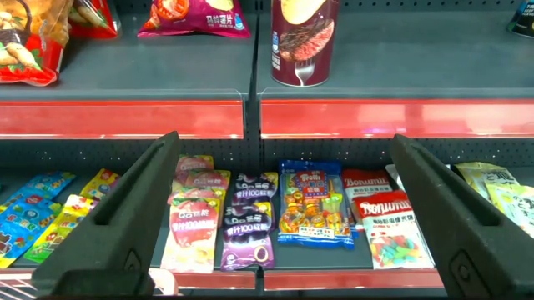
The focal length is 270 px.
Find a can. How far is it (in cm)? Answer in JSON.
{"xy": [303, 17], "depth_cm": 23.8}
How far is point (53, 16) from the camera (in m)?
0.326
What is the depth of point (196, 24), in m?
0.388
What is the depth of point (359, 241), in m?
0.593
